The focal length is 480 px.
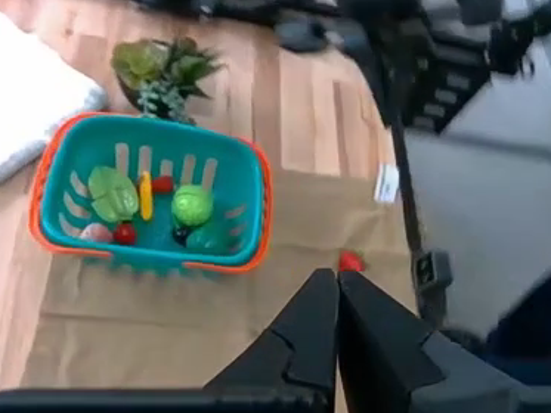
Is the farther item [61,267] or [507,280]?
[507,280]

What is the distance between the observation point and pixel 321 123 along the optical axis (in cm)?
72.6

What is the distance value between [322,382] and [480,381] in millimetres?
20

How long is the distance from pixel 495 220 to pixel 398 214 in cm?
136.7

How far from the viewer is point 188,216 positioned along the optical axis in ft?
1.865

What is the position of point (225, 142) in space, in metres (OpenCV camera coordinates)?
(-0.057, -0.074, 0.554)

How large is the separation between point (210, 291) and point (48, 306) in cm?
17.1

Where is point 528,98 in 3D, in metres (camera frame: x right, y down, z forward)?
(1.228, -0.528, 2.258)

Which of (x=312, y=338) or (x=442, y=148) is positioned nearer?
(x=312, y=338)

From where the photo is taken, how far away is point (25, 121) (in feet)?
1.904

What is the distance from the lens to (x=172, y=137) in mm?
552

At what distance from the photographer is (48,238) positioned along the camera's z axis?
46.0cm

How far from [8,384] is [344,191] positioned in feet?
1.492

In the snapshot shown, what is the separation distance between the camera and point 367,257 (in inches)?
24.95

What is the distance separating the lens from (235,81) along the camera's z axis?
722mm

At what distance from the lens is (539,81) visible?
2.336 metres

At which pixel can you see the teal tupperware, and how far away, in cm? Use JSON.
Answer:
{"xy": [152, 207], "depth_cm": 59.1}
